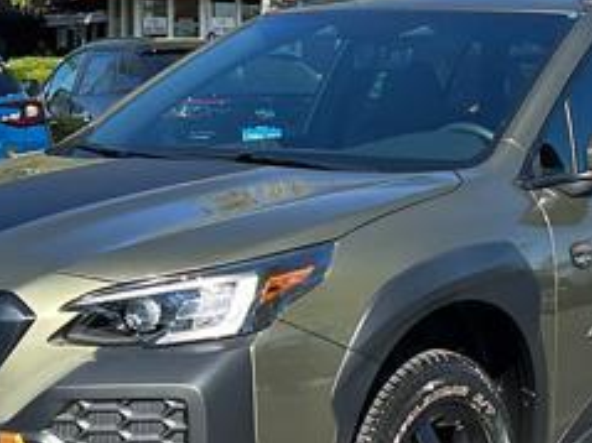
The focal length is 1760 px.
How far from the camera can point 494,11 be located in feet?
18.7

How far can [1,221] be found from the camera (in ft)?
15.0

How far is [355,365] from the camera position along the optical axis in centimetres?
433

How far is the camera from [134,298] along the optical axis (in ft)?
13.6

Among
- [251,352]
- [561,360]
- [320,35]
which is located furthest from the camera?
[320,35]

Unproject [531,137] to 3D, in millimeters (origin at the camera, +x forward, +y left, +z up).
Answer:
(5136, -685, 245)

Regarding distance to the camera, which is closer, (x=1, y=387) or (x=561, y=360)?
(x=1, y=387)

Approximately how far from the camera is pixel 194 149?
17.9 ft

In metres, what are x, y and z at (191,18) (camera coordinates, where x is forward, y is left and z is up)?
(46.74, 2.73, 5.33)

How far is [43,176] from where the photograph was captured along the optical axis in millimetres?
5122

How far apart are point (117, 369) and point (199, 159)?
4.35 feet

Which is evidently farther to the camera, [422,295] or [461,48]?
[461,48]

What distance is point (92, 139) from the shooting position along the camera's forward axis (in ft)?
19.1

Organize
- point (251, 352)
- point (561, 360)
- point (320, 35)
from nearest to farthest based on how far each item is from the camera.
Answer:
point (251, 352) → point (561, 360) → point (320, 35)

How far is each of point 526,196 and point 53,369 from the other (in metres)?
1.57

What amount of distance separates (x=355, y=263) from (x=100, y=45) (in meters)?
12.4

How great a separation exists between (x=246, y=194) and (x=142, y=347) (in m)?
0.72

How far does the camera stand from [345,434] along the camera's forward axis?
4.33m

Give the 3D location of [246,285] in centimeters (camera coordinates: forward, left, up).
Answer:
(420, 12, -15)

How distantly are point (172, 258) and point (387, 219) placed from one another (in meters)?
0.66

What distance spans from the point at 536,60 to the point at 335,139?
66cm

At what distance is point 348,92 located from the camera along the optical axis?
218 inches
